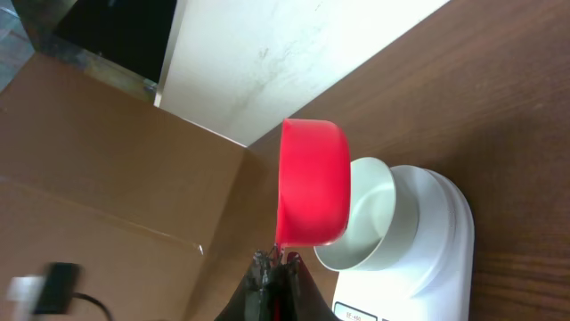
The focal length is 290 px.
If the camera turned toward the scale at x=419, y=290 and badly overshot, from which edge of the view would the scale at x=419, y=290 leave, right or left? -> Left
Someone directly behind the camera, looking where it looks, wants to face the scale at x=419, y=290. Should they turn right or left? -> Right
